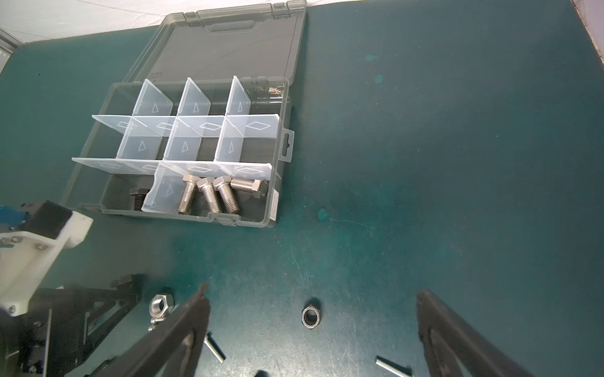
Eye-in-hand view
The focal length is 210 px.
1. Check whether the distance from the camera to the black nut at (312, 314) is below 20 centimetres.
Nope
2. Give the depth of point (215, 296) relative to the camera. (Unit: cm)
27.2 centimetres
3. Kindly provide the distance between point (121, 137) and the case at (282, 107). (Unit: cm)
28.8 centimetres
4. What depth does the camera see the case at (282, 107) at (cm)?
29.0 centimetres
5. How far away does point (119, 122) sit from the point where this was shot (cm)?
31.9 centimetres
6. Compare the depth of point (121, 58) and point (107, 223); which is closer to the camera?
Point (107, 223)
